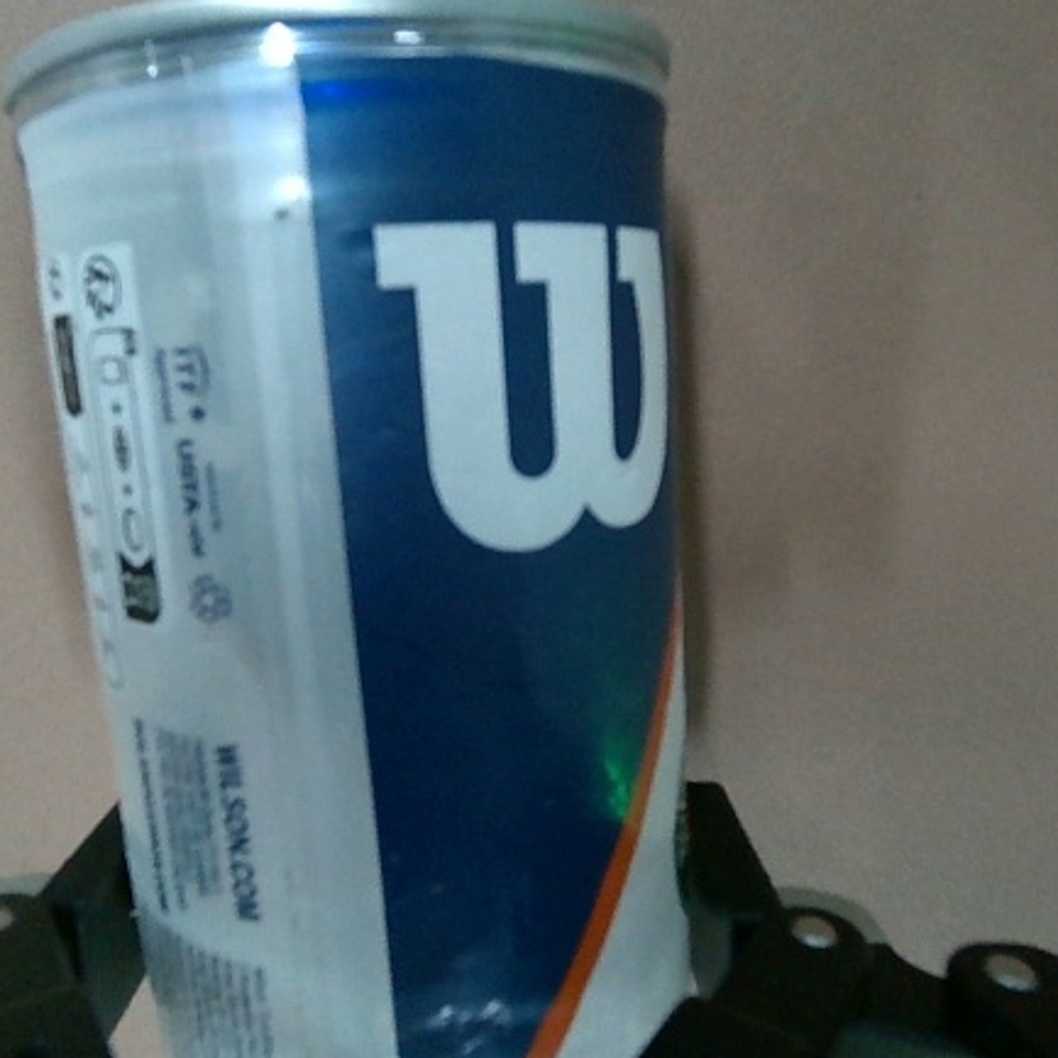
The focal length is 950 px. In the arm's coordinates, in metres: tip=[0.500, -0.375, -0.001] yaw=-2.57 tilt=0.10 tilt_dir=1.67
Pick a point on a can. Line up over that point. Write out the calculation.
Can: at (350, 218)
Where the gripper would land: (437, 819)
Gap right in the image ≈ 0.003 m
Gap up in the image ≈ 0.098 m
Image right, in the arm's axes = (cos(yaw), sin(yaw)) = (cos(-2.57), sin(-2.57)) = (-0.841, -0.541)
Image up, in the arm's axes = (-sin(yaw), cos(yaw)) = (0.541, -0.841)
Move = gap right × image right + gap up × image up = 0.003 × (-0.841, -0.541) + 0.098 × (0.541, -0.841) = (0.050, -0.084) m
Target = tip + move = (0.500, -0.375) + (0.050, -0.084) = (0.550, -0.459) m
Distance to move = √(0.050² + (-0.084)²) = 0.098 m
Lined up already (within 0.02 m)? 0.098 ≥ 0.02, so no
